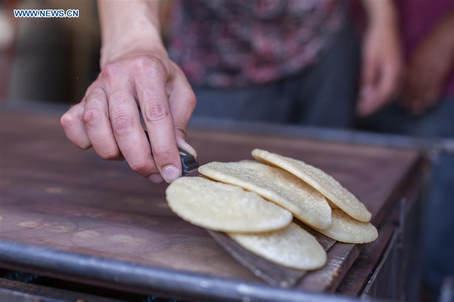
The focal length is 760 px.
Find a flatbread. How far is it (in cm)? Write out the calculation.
Position in the image: (274, 189)
Opposite edges: (206, 164), (330, 213)
Size in the image = sqrt((330 - 206)**2 + (213 - 164)**2) = 133 px
True size ~ 10.0 cm
Depth = focal length * true size / size in the image = 760 * 10.0 / 133 = 57.1 cm
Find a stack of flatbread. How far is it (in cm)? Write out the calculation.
Position in the image: (273, 206)
Opposite edges: (168, 187), (376, 229)
Size in the image = sqrt((376 - 168)**2 + (229 - 187)**2) = 212 px
True size ~ 15.2 cm
Depth = focal length * true size / size in the image = 760 * 15.2 / 212 = 54.5 cm
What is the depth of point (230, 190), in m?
0.544
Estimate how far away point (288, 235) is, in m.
0.535
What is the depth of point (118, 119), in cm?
60.0
